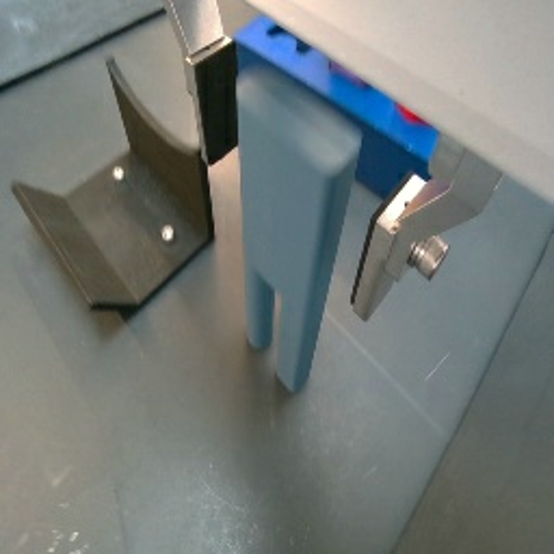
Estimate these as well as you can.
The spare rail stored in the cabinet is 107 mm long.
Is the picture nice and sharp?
No, it is somewhat soft and low in resolution, though the main shapes are clear.
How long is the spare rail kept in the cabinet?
107 mm
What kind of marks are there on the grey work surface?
Light scratches and scuffs
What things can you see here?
A grey-blue two-pronged piece, a dark angled bracket, a blue block, and metal gripper fingers over a grey surface.
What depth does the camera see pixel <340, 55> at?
83 mm
